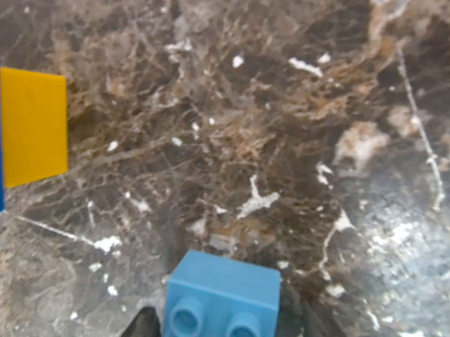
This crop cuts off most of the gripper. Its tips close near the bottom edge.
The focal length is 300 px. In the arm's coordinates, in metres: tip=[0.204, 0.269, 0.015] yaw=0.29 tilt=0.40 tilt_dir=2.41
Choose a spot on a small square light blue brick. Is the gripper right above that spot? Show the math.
Small square light blue brick: at (223, 328)
Spot straight below the gripper: (233, 320)
Offset right in the picture ≈ 0.000 m
Offset up in the picture ≈ 0.006 m (as if seen from straight overhead; perspective puts the point's pixel below the landing spot)
Picture right, in the arm's axes = (cos(yaw), sin(yaw)) = (cos(0.29), sin(0.29)) = (0.958, 0.286)
Picture up, in the arm's axes = (-sin(yaw), cos(yaw)) = (-0.286, 0.958)
Move = offset right × picture right + offset up × picture up = 0.000 × (0.958, 0.286) + 0.006 × (-0.286, 0.958) = (-0.002, 0.006) m
Target = tip + move = (0.204, 0.269) + (-0.002, 0.006) = (0.202, 0.275) m
Length of the move = √((-0.002)² + 0.006²) = 0.006 m
Lined up (within 0.02 m)? 0.006 < 0.02, so yes
